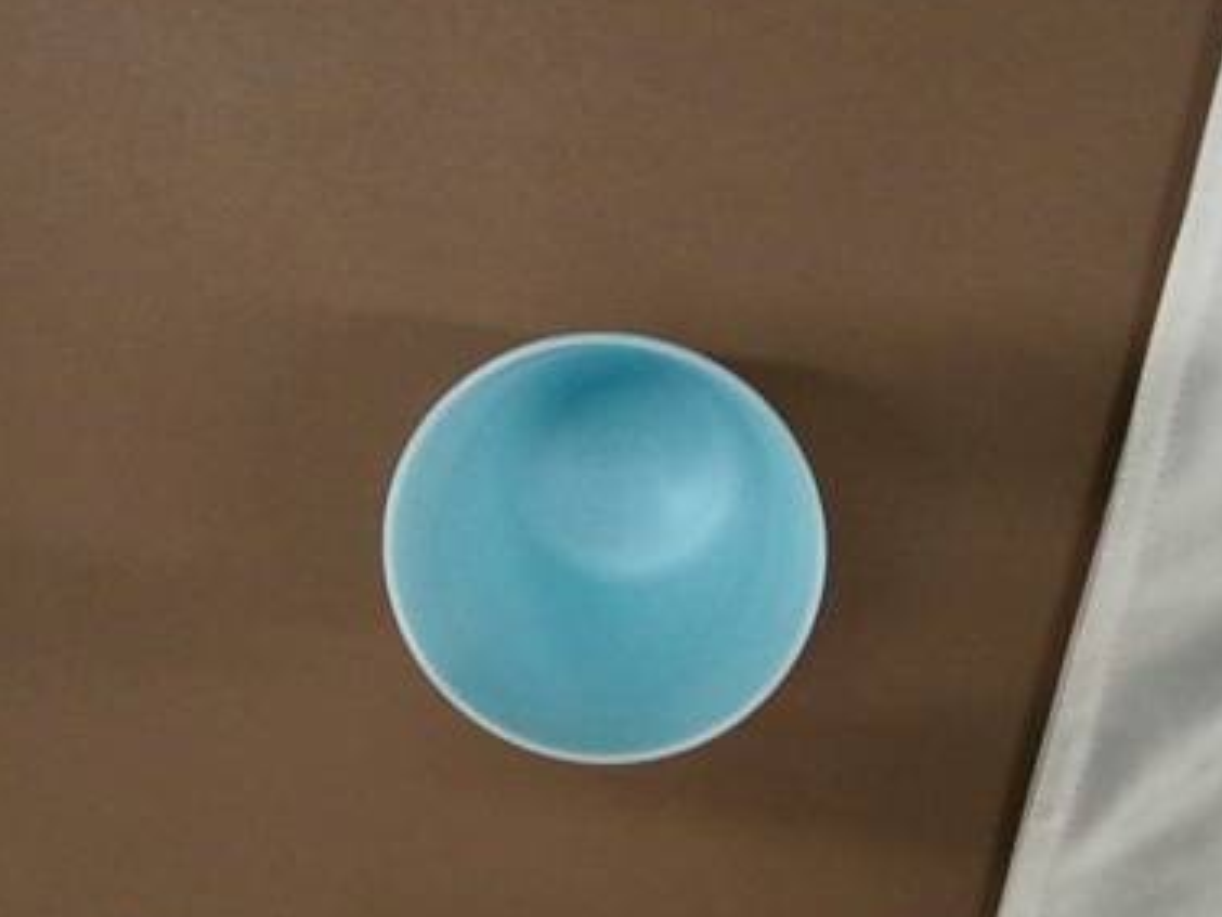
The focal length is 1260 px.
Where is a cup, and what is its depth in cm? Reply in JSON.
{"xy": [602, 515], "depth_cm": 30.2}
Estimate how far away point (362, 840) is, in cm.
32.5
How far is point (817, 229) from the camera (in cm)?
28.5
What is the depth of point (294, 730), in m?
0.319
